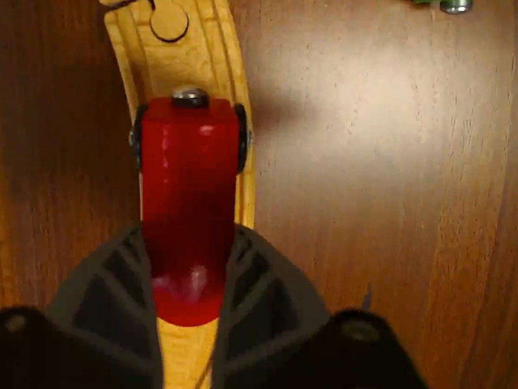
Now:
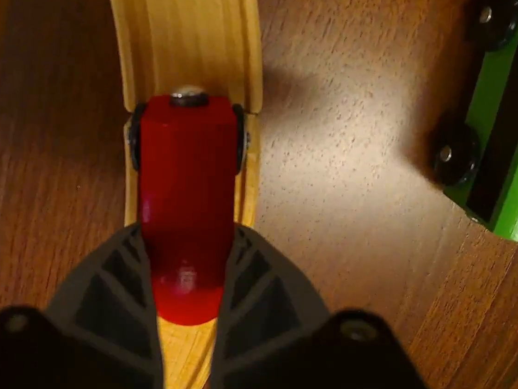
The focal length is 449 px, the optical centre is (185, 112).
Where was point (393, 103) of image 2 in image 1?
out of view
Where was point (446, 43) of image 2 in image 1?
out of view
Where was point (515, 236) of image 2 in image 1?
out of view
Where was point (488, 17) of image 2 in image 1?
out of view
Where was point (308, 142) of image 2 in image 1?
out of view
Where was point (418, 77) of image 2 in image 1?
out of view
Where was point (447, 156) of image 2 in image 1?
out of view
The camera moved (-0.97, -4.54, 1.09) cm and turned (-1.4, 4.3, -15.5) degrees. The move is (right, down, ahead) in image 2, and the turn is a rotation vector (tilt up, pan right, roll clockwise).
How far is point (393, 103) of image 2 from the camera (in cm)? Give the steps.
In image 1: out of view, so can't triangulate
Depth: about 13.8 cm
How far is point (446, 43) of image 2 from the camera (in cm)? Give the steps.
In image 1: out of view, so can't triangulate
Depth: about 13.3 cm
